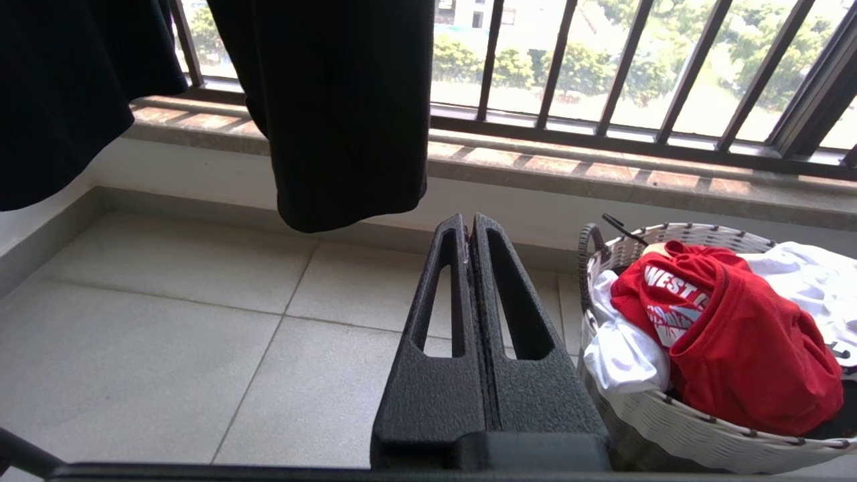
Input: Measure how far the red garment @ x=757, y=372 and the laundry basket @ x=667, y=437 are from each other. Round it.
Output: It's about 14cm.
Input: Would you mind estimating how wide the red garment @ x=757, y=372 is? Round it.
Output: Close to 15cm.
Input: Which is nearest the camera out of the laundry basket @ x=667, y=437 and the red garment @ x=757, y=372?
Output: The red garment is the nearer one.
Input: What's the distance to the black garment @ x=331, y=57 from the camera position? Round it.
Output: It's roughly 28cm from the lens.
